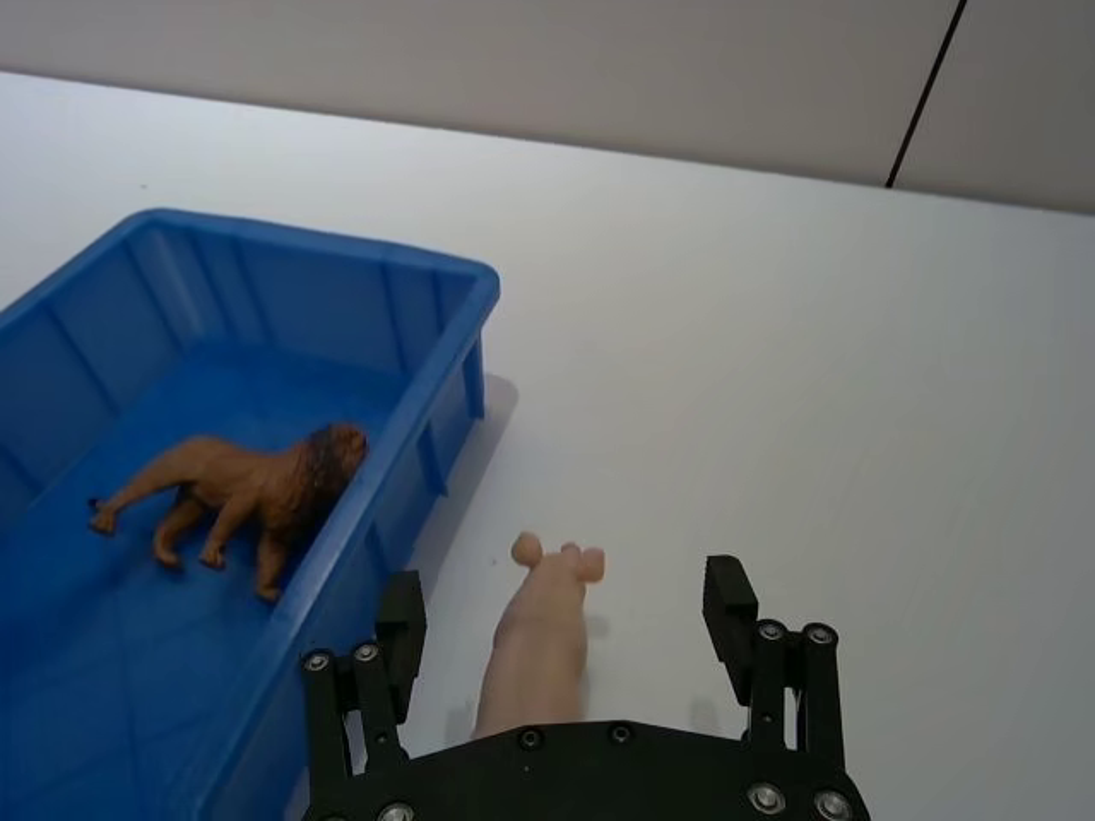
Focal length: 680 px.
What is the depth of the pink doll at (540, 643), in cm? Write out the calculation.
True size: about 2.8 cm
Opposite edges: (495, 634), (588, 653)
Size in the image = sqrt((588 - 495)^2 + (653 - 634)^2) = 95 px
Distance = focal length * true size / size in the image = 680 * 2.8 / 95 = 20.0 cm
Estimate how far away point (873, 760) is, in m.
0.22
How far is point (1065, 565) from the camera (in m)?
0.27
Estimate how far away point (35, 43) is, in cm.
56.4
